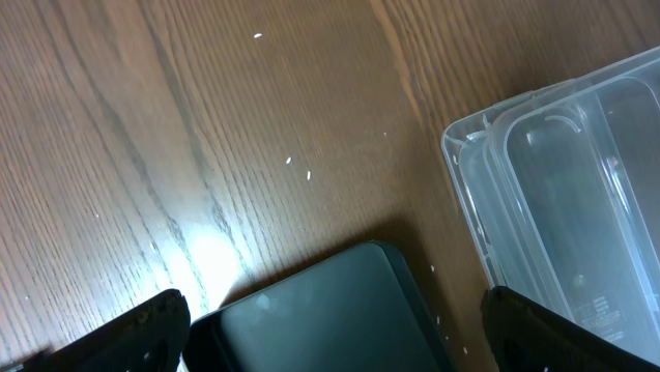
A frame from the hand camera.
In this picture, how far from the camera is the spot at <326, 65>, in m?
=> 0.294 m
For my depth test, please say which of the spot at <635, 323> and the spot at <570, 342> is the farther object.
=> the spot at <635, 323>
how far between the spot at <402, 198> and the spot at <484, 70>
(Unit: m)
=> 0.133 m
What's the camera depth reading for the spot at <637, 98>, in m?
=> 0.288 m
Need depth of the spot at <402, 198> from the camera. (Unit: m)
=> 0.294 m
